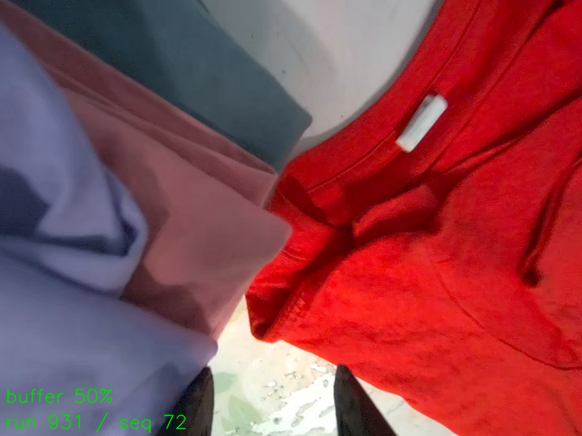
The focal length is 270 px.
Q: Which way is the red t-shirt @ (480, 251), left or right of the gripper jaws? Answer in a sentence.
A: That's right.
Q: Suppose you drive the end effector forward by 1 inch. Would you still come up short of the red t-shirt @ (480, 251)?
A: Yes
